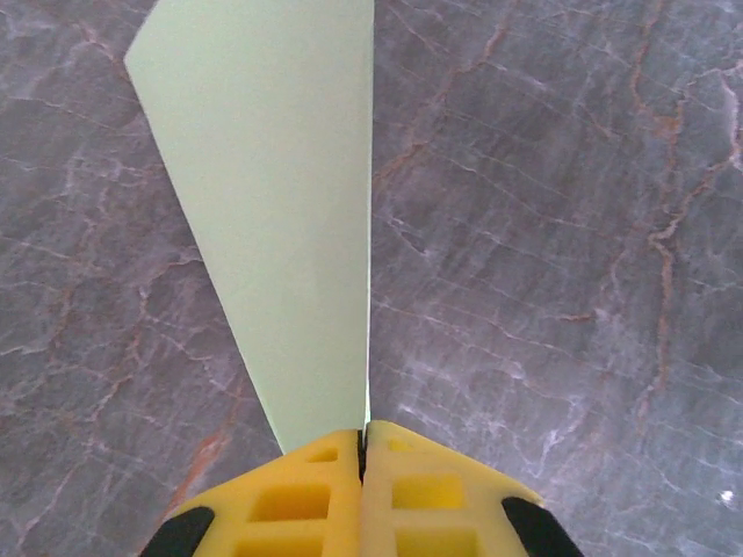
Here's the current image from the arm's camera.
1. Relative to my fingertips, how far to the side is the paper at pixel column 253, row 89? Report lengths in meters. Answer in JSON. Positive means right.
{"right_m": -0.04}
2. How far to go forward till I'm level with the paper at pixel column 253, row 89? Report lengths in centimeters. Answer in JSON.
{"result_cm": 10}
